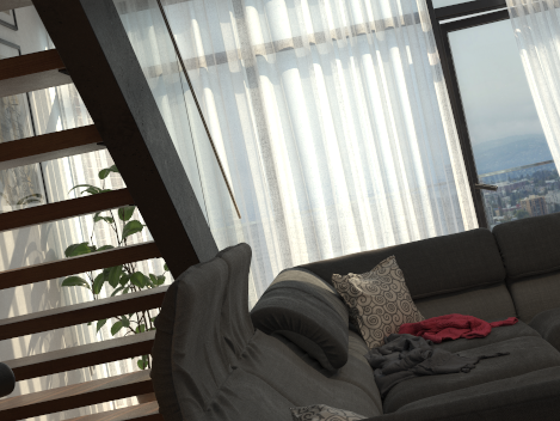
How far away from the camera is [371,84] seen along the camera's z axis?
652 centimetres

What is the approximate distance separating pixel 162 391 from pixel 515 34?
4.73m

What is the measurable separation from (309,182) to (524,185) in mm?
1420

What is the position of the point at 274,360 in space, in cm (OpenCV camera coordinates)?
(-1, 42, 306)

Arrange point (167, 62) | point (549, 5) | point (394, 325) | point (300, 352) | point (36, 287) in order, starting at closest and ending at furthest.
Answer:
point (300, 352) < point (167, 62) < point (394, 325) < point (36, 287) < point (549, 5)

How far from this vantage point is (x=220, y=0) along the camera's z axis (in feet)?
21.1

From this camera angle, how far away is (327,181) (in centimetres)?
643

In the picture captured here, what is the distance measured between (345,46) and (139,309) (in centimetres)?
322

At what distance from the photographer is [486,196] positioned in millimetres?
6842

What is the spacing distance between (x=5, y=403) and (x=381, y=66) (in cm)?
323

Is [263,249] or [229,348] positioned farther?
[263,249]

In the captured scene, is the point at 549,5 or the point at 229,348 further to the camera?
the point at 549,5

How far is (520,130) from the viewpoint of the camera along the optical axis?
22.2ft

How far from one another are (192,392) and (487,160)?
16.1 feet

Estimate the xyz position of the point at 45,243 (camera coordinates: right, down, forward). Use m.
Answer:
(-1.27, 0.17, 5.93)

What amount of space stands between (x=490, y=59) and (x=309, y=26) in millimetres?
1218

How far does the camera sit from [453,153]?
250 inches

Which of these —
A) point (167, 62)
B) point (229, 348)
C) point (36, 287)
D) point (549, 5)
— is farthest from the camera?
point (549, 5)

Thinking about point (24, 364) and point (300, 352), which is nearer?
point (300, 352)

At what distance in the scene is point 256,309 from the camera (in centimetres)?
349

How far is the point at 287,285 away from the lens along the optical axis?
415 centimetres

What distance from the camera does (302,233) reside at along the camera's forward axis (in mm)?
6427

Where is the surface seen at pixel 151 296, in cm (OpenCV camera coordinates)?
(-43, 28, 361)
